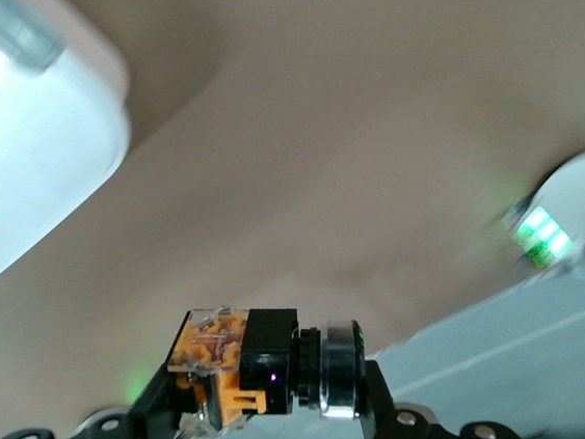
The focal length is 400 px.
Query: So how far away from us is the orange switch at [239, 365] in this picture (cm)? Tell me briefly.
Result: That's 13.0 cm.
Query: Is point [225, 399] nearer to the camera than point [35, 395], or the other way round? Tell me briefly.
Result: The nearer one is point [225, 399].
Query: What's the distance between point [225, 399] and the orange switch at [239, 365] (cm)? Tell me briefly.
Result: Straight line: 1.3 cm.
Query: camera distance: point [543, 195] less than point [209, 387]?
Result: no
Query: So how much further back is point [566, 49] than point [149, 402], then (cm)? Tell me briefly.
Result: Point [566, 49] is farther by 35.6 cm.
